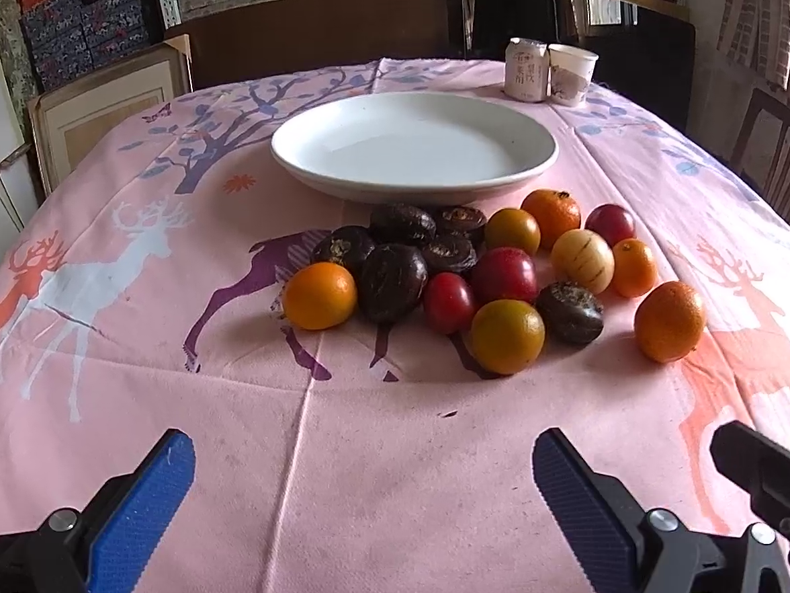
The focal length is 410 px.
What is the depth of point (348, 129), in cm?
41.4
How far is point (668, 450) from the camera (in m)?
0.151
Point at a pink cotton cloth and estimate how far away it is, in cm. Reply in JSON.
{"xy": [366, 542], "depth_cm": 14.4}
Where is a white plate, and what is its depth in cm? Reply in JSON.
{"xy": [414, 147], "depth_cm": 37.3}
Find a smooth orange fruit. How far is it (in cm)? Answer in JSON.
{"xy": [668, 323], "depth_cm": 17.1}
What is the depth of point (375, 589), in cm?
12.9
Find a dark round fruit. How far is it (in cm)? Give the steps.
Pixel: (392, 281)
Edges: (392, 244), (392, 323)
Size in the image = 323 - 244 = 79 px
Actual size ~ 4.2 cm
Distance from the camera = focal length * actual size / size in the image = 410 * 4.2 / 79 = 21.8 cm
